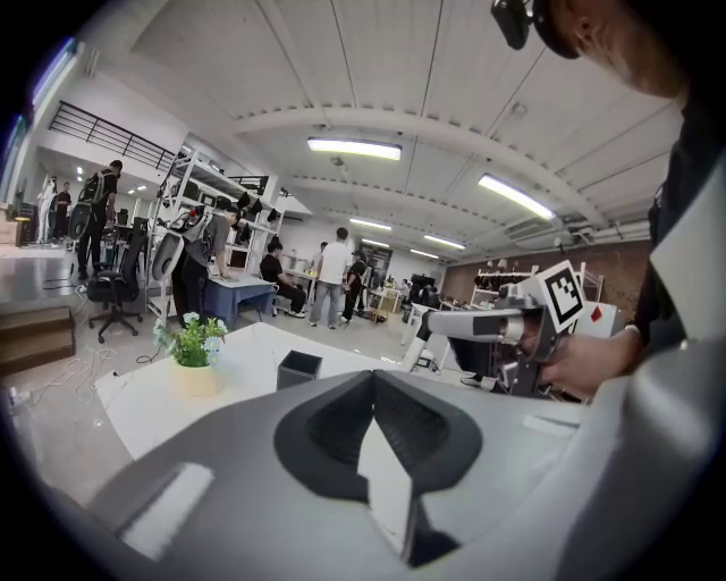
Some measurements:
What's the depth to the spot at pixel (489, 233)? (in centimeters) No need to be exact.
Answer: 337
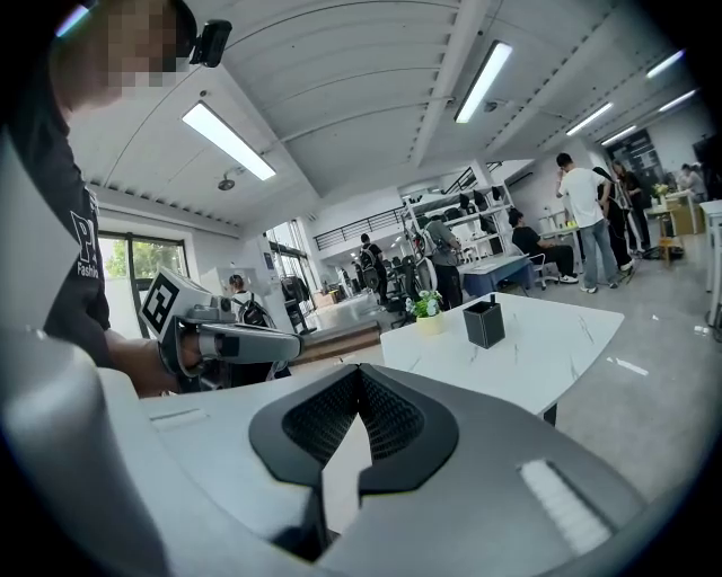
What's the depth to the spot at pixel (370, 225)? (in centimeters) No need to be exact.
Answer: 457
